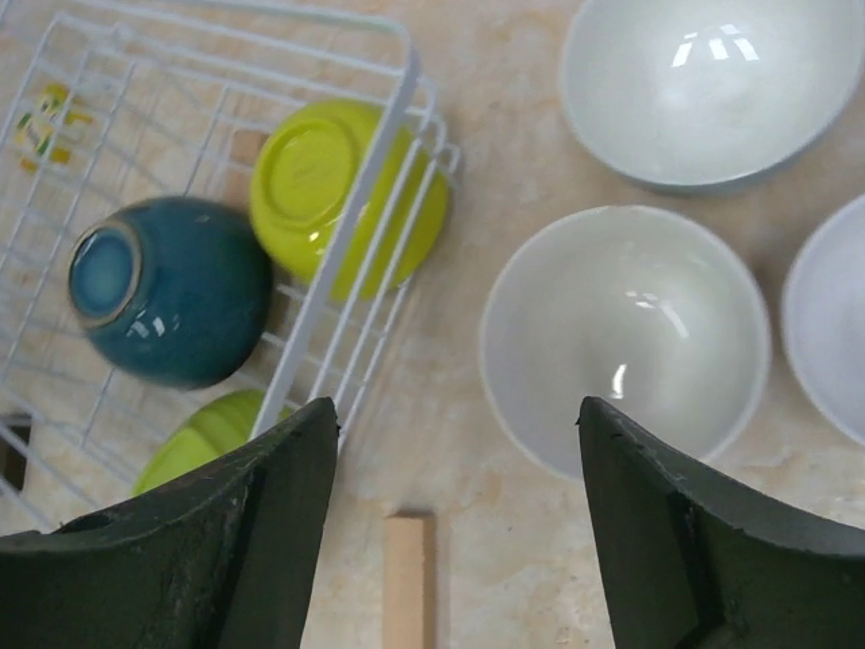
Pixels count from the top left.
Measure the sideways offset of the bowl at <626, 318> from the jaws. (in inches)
That's 3.3 in right.
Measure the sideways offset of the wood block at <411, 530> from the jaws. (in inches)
That's 1.2 in left.
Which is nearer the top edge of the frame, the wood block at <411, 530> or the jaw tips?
The jaw tips are closer to the top edge than the wood block at <411, 530>.
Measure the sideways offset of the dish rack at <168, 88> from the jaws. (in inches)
That's 9.3 in left.
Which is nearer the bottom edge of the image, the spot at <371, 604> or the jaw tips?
The spot at <371, 604> is nearer the bottom of the image than the jaw tips.
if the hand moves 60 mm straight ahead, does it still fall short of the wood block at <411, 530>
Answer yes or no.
No
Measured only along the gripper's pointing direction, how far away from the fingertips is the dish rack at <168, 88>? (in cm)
36.2 cm or so.
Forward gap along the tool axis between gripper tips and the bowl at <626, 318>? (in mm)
Roughly 118 mm.
